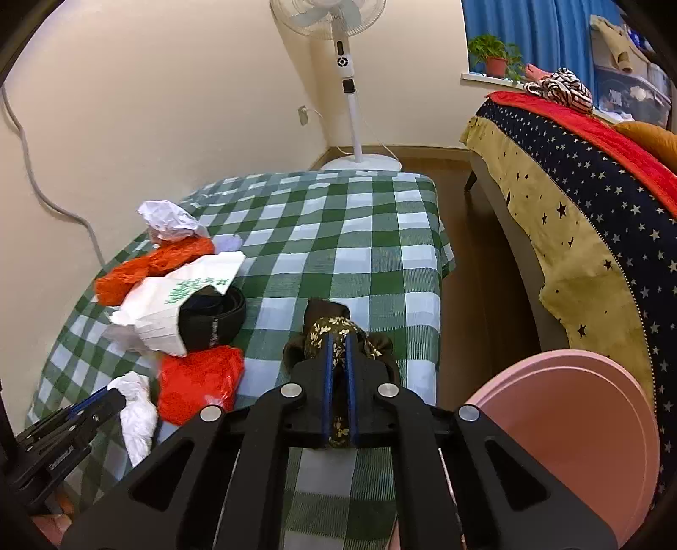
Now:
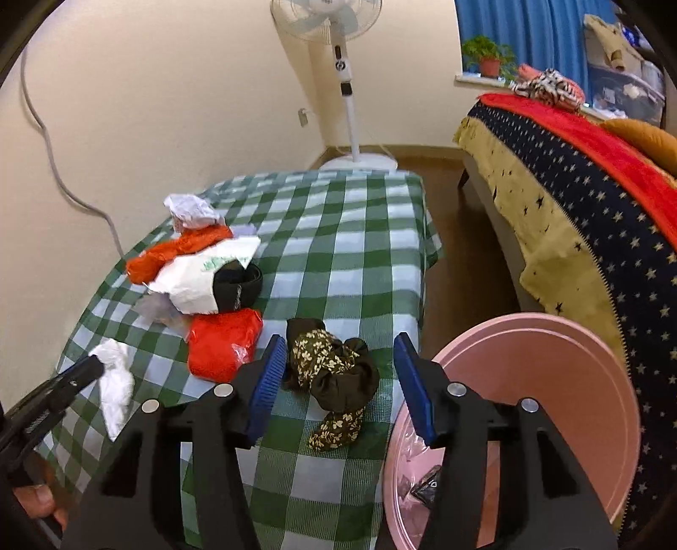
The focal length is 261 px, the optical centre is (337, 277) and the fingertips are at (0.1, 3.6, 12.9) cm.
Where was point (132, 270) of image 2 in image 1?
[100, 291]
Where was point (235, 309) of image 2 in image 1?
[211, 346]
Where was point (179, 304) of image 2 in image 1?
[145, 339]
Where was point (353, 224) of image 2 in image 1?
[357, 237]
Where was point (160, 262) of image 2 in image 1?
[127, 285]
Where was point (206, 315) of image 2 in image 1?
[174, 356]
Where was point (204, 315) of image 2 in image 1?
[172, 356]
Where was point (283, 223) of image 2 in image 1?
[274, 233]
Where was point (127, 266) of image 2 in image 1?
[96, 285]
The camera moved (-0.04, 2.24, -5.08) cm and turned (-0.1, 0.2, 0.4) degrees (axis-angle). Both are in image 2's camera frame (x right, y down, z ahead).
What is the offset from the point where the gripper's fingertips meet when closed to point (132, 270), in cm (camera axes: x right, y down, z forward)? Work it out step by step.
Match in image 1: (100, 291)
Lens distortion: too large to triangulate
Depth by eye ≈ 22.1 cm
Right of the camera ≈ -22.7 cm
Down from the camera ≈ -0.8 cm
From the fingertips = (right, down, depth) - fingertips = (-22.7, -0.8, 22.1) - (0.1, 3.6, 12.9) = (-22.8, -4.4, 9.2) cm
Would the fingertips close on that exact spot? no
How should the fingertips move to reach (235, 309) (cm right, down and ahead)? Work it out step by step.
Match in image 1: (211, 346)
Lens distortion: too large to triangulate
Depth by eye ≈ 22.1 cm
Right of the camera ≈ -9.2 cm
Down from the camera ≈ 2.9 cm
From the fingertips = (right, down, depth) - fingertips = (-9.2, 2.9, 22.1) - (0.1, 3.6, 12.9) = (-9.3, -0.7, 9.2) cm
Would the fingertips close on that exact spot? no
